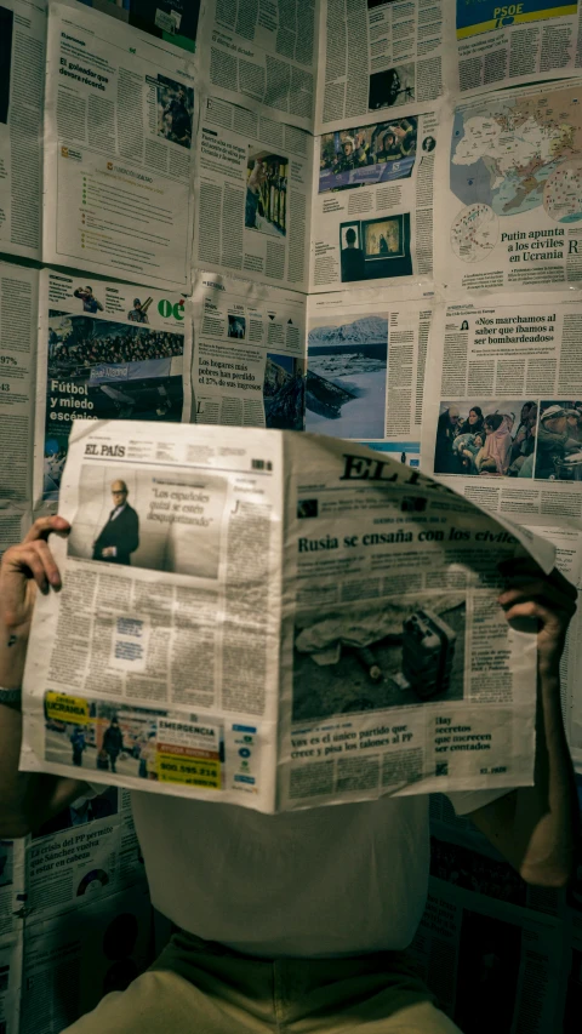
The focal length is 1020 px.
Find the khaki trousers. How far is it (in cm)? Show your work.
Pixel: (267, 997)
Edge pixels: (67, 1029), (431, 997)
Apparent span = √((431 − 67)² + (1029 − 997)²) = 365 px
Physical span ≈ 43.0 cm
Distance = focal length × physical span ÷ apparent span = 1020 × 43.0 ÷ 365 = 120.2 cm
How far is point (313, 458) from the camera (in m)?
1.013
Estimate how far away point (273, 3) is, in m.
1.708
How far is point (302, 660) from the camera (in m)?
1.015
